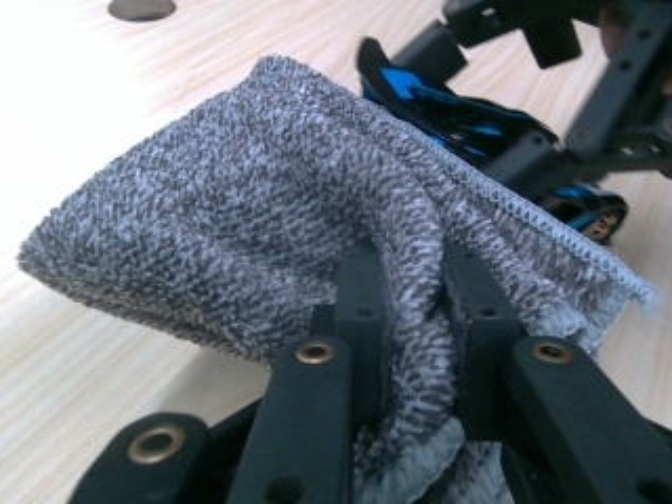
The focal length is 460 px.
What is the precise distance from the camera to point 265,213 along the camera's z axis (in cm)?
11.4

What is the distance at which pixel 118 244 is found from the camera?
10.3 cm

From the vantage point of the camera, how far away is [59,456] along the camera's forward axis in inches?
6.29

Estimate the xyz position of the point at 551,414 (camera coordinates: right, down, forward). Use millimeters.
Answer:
(26, 20, 54)

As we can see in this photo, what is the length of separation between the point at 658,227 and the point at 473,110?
6.17 inches

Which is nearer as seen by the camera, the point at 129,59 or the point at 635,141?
the point at 635,141

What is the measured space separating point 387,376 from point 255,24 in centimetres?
34.6

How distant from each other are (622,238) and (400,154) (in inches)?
7.10

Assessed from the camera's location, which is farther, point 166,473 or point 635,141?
point 635,141

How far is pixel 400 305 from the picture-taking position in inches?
3.45

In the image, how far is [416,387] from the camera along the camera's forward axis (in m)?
0.078

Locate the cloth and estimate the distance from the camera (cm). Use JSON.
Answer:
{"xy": [255, 211], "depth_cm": 11.4}

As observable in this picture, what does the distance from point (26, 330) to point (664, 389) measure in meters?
0.264

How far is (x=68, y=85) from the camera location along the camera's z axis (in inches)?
11.51

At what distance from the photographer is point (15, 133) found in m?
0.262

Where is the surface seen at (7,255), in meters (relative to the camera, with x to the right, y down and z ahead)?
(-0.146, 0.001, 0.210)

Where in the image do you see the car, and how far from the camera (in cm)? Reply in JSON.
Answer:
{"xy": [444, 103], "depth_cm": 16.7}

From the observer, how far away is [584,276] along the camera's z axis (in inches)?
4.04
